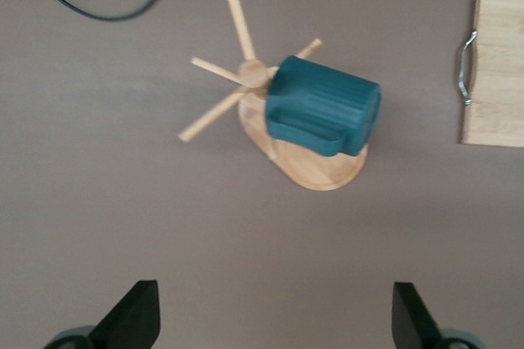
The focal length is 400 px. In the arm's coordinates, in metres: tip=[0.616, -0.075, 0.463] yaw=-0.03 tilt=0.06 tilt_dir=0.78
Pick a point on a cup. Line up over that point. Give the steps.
Cup: pixel (323, 107)
Spot straight below the gripper: (282, 183)
Gap right in the picture ≈ 0.042 m
Gap up in the picture ≈ 0.098 m
Picture right, in the arm's axes = (cos(yaw), sin(yaw)) = (cos(-0.03), sin(-0.03)) = (1.000, -0.030)
Picture up, in the arm's axes = (-sin(yaw), cos(yaw)) = (0.030, 1.000)
Move = gap right · picture right + gap up · picture up = 0.042 · (1.000, -0.030) + 0.098 · (0.030, 1.000) = (0.045, 0.097) m
Target = tip + move = (0.616, -0.075) + (0.045, 0.097) = (0.661, 0.022) m
Length of the move = √(0.045² + 0.097²) = 0.107 m
Lined up before moving (within 0.02 m)? 0.107 ≥ 0.02, so no
